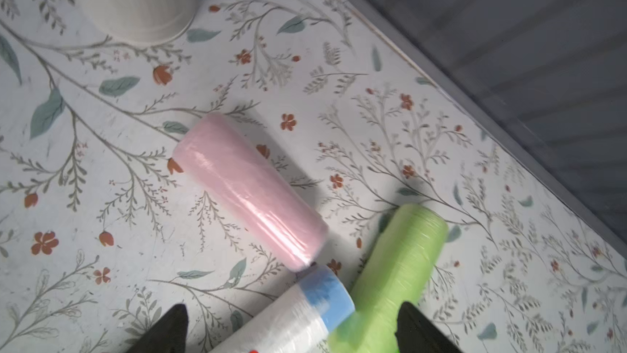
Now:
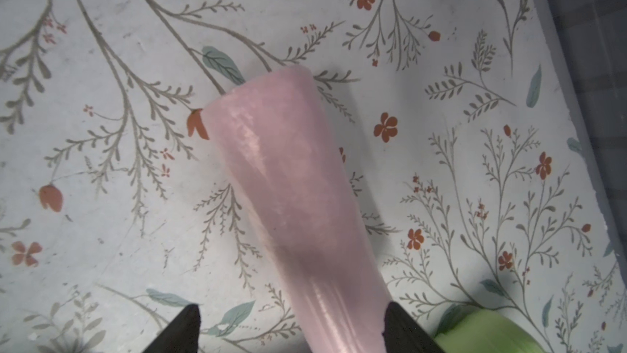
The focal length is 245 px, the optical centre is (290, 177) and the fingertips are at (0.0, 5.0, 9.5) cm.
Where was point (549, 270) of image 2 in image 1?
[444, 166]
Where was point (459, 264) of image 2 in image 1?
[375, 185]
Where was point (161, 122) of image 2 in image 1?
[153, 173]
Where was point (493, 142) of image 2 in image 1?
[363, 101]
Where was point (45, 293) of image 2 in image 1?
[119, 295]
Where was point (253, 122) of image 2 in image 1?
[197, 148]
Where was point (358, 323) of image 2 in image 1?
[295, 229]
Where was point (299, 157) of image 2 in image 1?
[226, 155]
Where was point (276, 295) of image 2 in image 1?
[259, 249]
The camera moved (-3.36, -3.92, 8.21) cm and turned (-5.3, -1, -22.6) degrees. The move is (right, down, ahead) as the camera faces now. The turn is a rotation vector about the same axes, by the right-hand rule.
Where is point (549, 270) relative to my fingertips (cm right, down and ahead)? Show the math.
Match in image 1: (444, 166)
Lens distortion: small
With the camera's turn undone = (444, 166) rotated by (5.3, 1, 22.6) degrees = (446, 205)
Shift in x = 446 - 549 = -103 px
Pixels from centre = 446 - 290 = 156 px
Depth = (focal length · move right - pixels from centre · move ahead) / shift = (245 · (-3.36) - 156 · 8.21) / (-103) = (-823.2 - 1280.76) / (-103) = -2103.96 / (-103) = 20.4 cm
Right of the camera ≈ 21.7 cm
Down from the camera ≈ 7.3 cm
Offset = (right, down, depth) - fingertips = (21.7, 7.3, 20.4) - (0.0, 5.0, 9.5) = (21.7, 2.3, 10.9) cm
Would closing now pinch that exact spot? no
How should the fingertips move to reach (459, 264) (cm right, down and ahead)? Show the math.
Match in image 1: (375, 185)
Lens distortion: small
With the camera's turn undone = (375, 185) rotated by (5.3, 1, 22.6) degrees = (374, 196)
Shift in x = 374 - 459 = -85 px
Pixels from centre = 374 - 290 = 84 px
Depth = (focal length · move right - pixels from centre · move ahead) / shift = (245 · (-3.36) - 84 · 8.21) / (-85) = (-823.2 - 689.64) / (-85) = -1512.84 / (-85) = 17.8 cm
Right of the camera ≈ 12.3 cm
Down from the camera ≈ 6.0 cm
Offset = (right, down, depth) - fingertips = (12.3, 6.0, 17.8) - (0.0, 5.0, 9.5) = (12.3, 1.0, 8.3) cm
Would closing now pinch that exact spot? no
